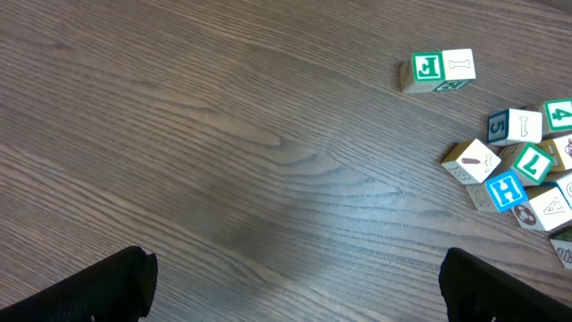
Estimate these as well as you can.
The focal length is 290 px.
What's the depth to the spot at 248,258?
286 mm

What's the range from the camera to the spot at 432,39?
316 mm

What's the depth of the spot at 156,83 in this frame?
313 mm

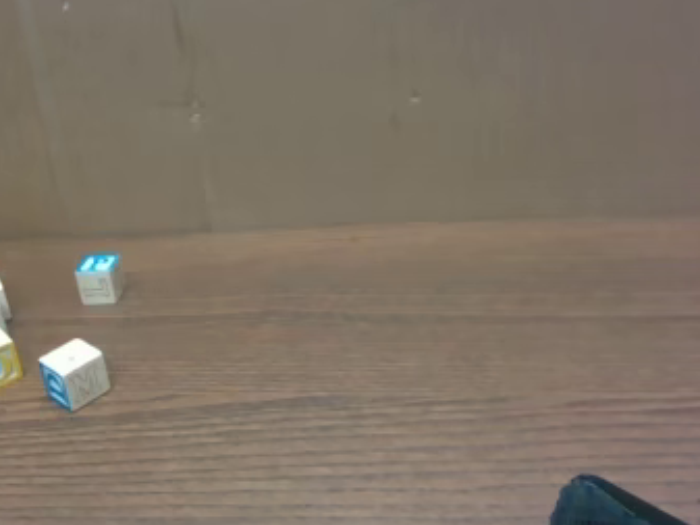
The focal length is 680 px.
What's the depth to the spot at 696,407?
393 mm

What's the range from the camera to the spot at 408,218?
636 mm

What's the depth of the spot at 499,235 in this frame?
601 mm

